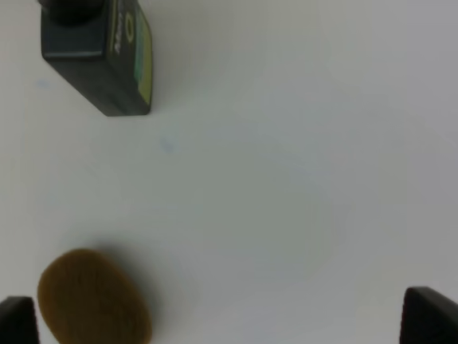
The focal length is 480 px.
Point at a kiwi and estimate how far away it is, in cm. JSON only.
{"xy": [95, 312], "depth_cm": 29.6}
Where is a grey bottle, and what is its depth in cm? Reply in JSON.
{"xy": [100, 56], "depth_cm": 23.5}
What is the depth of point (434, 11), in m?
0.338
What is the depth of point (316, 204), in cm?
32.7
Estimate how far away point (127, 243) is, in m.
0.337
